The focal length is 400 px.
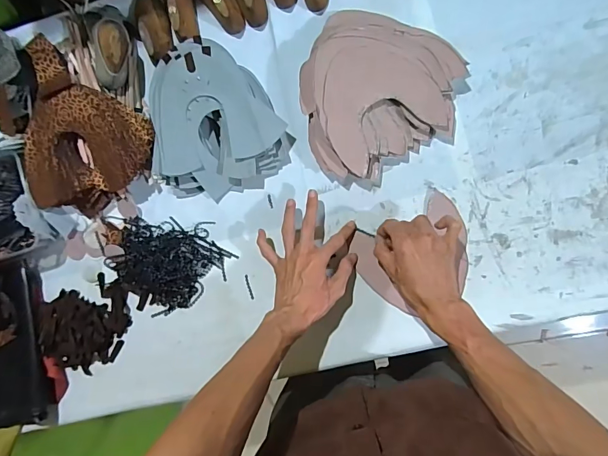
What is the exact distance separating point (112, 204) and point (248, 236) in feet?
0.783

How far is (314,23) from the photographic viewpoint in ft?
2.043

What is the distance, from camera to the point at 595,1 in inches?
22.30

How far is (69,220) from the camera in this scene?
655 millimetres

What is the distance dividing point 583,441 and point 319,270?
1.019 ft

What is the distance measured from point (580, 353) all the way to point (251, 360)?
132.6 centimetres

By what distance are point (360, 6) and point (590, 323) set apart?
125.9cm

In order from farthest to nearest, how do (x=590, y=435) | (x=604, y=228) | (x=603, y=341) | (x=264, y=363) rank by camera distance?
1. (x=603, y=341)
2. (x=604, y=228)
3. (x=264, y=363)
4. (x=590, y=435)

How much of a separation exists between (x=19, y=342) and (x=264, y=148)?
1.633ft

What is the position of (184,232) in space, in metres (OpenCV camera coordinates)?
(-0.193, 0.006, 0.642)

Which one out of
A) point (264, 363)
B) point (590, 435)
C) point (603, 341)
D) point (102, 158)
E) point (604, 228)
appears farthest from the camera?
point (603, 341)

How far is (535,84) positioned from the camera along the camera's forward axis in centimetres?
57.4

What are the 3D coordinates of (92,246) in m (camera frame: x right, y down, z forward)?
(-0.351, 0.030, 0.661)

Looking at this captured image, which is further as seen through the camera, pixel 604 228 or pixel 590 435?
pixel 604 228

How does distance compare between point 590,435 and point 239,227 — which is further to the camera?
point 239,227

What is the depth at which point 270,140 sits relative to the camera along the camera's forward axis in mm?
588

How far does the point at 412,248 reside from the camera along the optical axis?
0.491 metres

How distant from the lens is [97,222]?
65.3 centimetres

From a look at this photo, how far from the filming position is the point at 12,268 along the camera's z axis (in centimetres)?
66.2

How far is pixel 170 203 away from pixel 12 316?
0.305m

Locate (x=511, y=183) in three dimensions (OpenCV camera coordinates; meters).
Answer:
(0.301, -0.066, 0.571)

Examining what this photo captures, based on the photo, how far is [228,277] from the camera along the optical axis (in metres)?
0.627

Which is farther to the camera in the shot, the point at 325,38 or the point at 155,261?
the point at 155,261
